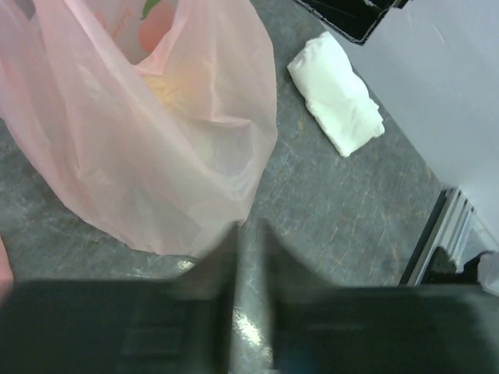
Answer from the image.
Is the gripper going to be short of the pink plastic bag at (160, 177) even after moving 0.14 meters in the direction it points? True or false? false
Check: the pink plastic bag at (160, 177) lies to the left of the end effector? True or false? true
